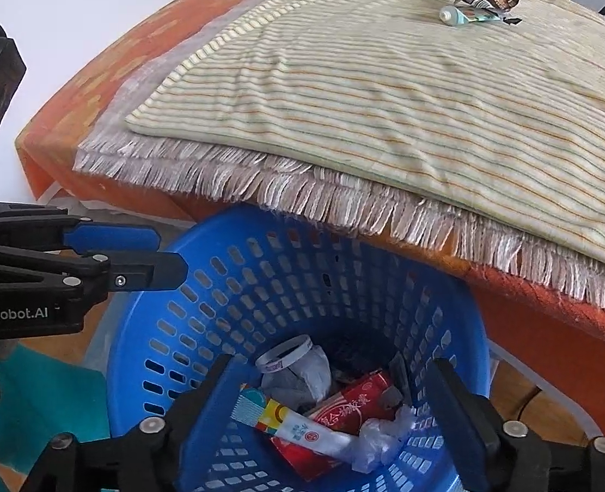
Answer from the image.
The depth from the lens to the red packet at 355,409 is 0.340 m.
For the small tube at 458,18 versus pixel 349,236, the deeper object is the small tube at 458,18.
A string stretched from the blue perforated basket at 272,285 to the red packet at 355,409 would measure 0.167 m.
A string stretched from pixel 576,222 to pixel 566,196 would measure 0.016 m.
